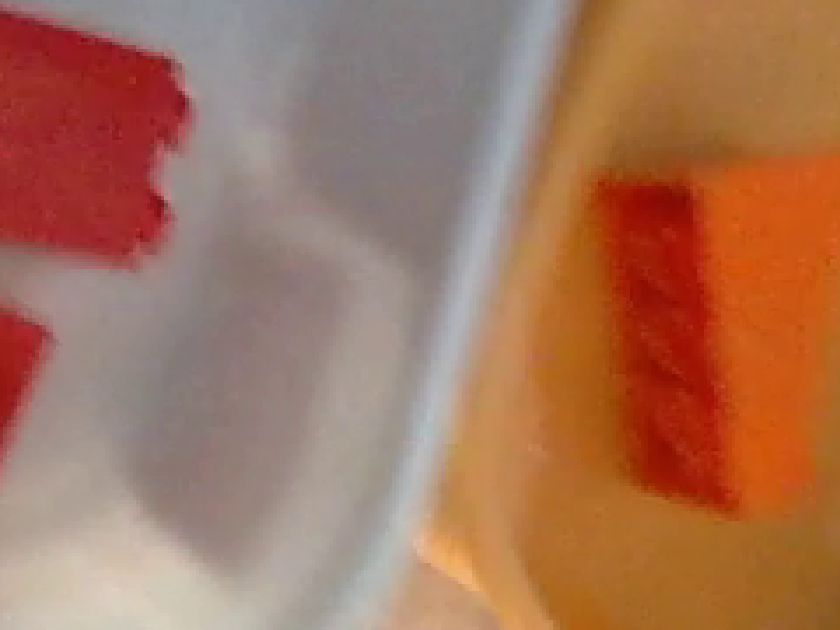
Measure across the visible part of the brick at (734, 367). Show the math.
Real span ~ 6.4 cm
Opposite edges: (725, 159), (741, 515)
Span in pixels = sqrt((741 - 725)**2 + (515 - 159)**2) = 356 px
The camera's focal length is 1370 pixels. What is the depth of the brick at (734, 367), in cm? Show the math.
Depth = focal length * real span / span in pixels = 1370 * 6.4 / 356 = 24.6 cm
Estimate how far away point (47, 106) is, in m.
0.190
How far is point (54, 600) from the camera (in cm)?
21.5
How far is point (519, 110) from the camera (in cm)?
18.3
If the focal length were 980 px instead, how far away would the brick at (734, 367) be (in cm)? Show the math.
Depth = focal length * real span / span in pixels = 980 * 6.4 / 356 = 17.6 cm
